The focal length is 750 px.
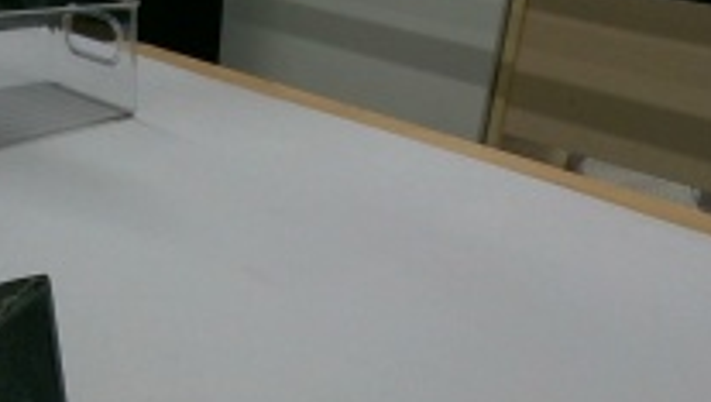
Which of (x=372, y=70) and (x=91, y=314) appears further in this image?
(x=372, y=70)

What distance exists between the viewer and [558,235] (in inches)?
15.50

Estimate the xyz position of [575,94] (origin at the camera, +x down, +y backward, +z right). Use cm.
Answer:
(-21.1, -151.6, 44.0)

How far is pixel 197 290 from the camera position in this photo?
303mm

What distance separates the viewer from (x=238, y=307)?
0.295 meters

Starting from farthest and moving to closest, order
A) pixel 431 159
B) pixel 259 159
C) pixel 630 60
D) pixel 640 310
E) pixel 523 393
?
pixel 630 60
pixel 431 159
pixel 259 159
pixel 640 310
pixel 523 393

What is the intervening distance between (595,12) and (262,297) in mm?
1307

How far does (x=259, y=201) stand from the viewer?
1.285ft

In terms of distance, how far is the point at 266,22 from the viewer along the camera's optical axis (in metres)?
1.843

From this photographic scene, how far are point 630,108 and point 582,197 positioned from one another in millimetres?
1101

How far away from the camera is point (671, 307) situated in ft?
1.099

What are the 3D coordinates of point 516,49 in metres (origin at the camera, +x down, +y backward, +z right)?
(-0.307, -1.554, 0.330)

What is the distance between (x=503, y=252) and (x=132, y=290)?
0.584ft

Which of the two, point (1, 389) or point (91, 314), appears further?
point (91, 314)

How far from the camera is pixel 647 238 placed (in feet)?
1.324

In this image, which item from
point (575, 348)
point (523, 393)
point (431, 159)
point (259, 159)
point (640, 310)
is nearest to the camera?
point (523, 393)

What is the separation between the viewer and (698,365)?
0.291 m

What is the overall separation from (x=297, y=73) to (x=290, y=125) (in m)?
1.351

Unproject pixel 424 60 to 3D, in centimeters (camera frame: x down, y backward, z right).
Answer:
(-30.0, -163.1, 14.7)

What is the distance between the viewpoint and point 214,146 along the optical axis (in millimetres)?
460

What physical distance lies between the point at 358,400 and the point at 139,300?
3.94 inches

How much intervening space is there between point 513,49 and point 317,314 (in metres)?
1.349

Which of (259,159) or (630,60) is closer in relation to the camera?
(259,159)
